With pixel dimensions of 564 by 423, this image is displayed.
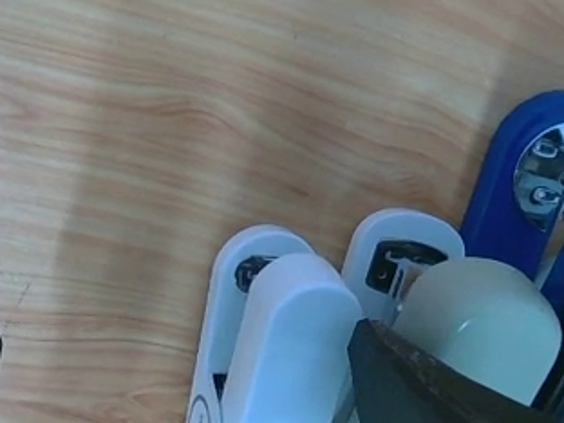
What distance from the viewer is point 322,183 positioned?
0.608 ft

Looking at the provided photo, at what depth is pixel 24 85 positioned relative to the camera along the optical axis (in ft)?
0.547

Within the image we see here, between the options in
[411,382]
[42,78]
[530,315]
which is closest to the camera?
[411,382]

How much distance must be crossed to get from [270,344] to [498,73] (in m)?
0.093

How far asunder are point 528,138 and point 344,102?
4.7cm

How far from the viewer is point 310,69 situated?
0.179 m

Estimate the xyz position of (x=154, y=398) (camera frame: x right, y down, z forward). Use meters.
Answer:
(-0.035, 0.052, 0.189)

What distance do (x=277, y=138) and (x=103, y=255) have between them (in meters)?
0.054

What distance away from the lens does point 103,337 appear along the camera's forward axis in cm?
18.3

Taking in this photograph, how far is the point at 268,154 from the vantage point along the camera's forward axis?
181 mm

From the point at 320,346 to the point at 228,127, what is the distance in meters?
0.060

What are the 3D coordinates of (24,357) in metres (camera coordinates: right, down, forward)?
(-0.069, 0.039, 0.180)

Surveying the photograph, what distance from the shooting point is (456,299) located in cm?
13.9

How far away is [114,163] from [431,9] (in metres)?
0.087

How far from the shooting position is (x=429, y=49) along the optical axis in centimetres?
18.3

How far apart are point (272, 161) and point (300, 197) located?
0.012 meters

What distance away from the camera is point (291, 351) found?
15.1 centimetres

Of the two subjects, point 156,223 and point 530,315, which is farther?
point 156,223

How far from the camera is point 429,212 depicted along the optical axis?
0.629 feet

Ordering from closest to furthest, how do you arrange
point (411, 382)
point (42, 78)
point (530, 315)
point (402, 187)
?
point (411, 382) < point (530, 315) < point (42, 78) < point (402, 187)

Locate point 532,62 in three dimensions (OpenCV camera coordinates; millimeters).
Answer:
(63, -38, 189)

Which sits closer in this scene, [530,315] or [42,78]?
[530,315]
